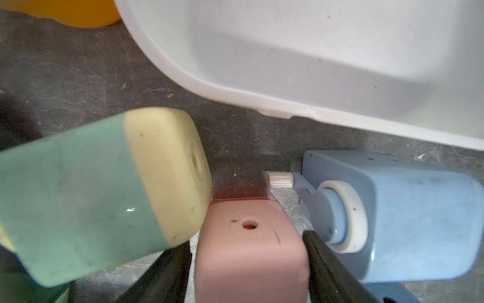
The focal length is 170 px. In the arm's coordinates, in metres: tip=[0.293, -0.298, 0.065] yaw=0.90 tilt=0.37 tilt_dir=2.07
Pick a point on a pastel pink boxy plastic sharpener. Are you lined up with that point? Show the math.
Pastel pink boxy plastic sharpener: at (248, 262)
Going straight down, the gripper lands at: (244, 242)
Offset right in the image ≈ -0.002 m
Offset up in the image ≈ 0.009 m (measured parallel to the ground, though from here the point appears below the landing spot)
Image right, in the arm's axes = (cos(yaw), sin(yaw)) = (cos(0.90), sin(0.90)) = (0.622, 0.783)
Image up, in the arm's axes = (-sin(yaw), cos(yaw)) = (-0.783, 0.622)
Move = offset right · image right + offset up · image up = -0.002 · (0.622, 0.783) + 0.009 · (-0.783, 0.622) = (-0.008, 0.004) m
Target = tip + move = (0.293, -0.298) + (-0.008, 0.004) = (0.285, -0.294) m
Length of the move = √((-0.008)² + 0.004²) = 0.009 m
Lined up (within 0.02 m)? 0.009 < 0.02, so yes
